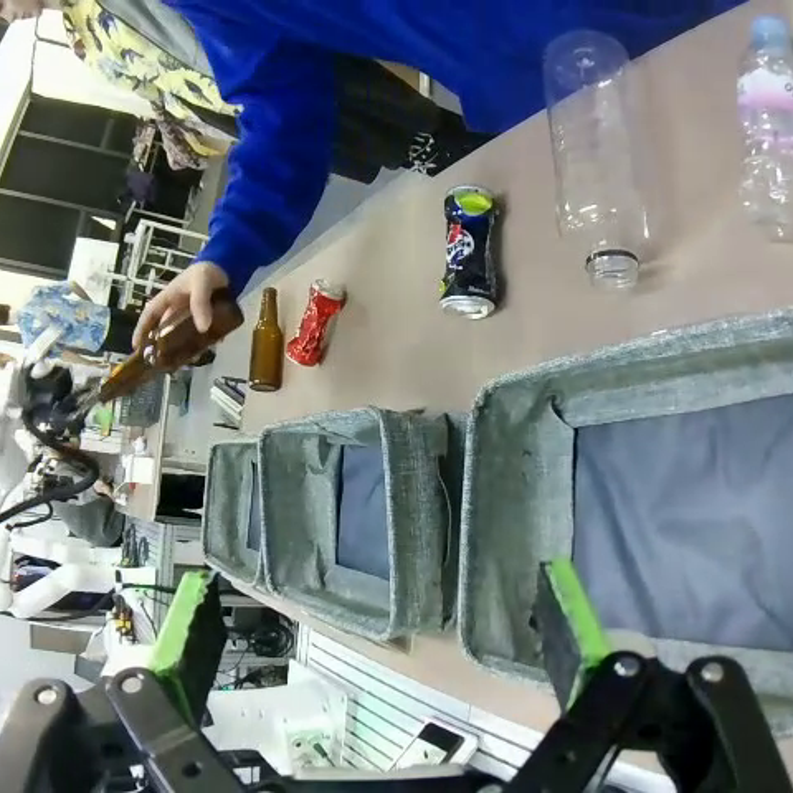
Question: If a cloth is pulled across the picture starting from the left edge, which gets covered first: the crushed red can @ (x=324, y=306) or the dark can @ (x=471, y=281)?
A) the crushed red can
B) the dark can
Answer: A) the crushed red can

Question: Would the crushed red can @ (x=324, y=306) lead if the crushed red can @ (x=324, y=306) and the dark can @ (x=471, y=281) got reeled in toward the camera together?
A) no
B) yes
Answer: A) no

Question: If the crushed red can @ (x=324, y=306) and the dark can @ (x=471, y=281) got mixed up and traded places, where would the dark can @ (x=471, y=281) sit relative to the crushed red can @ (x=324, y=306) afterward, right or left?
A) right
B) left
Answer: B) left

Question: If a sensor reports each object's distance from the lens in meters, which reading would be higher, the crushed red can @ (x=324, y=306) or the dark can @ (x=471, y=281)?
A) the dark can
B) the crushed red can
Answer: B) the crushed red can

